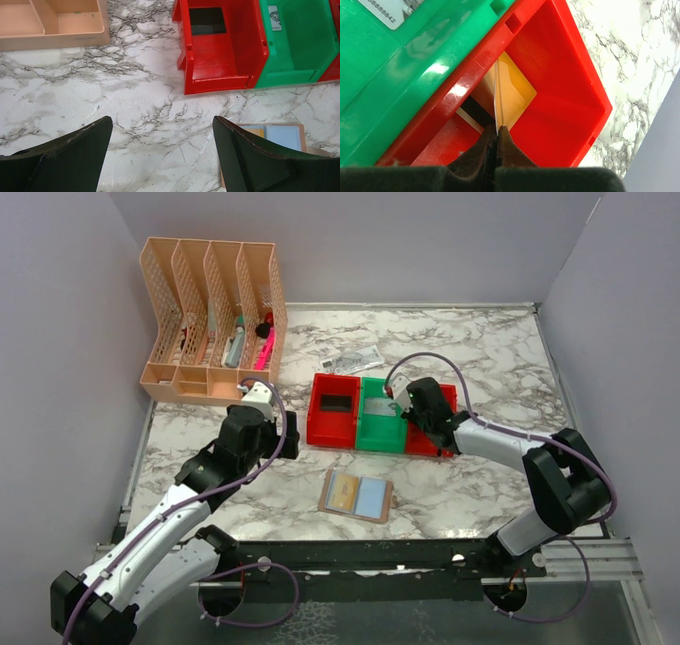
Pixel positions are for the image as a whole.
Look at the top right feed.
[request] Range to the green bin at (359, 69)?
[reply] 12.7 centimeters
[request] Between the green bin at (359, 69) and the spot at (672, 57), how far is it?
[reply] 51.8 centimeters
[request] what is distance between the gold-toned credit card at (514, 89) and the grey-silver card at (380, 2)
[reply] 12.4 centimeters
[request] Say the depth of the gold-toned credit card at (514, 89).
[reply] 20.1 centimeters
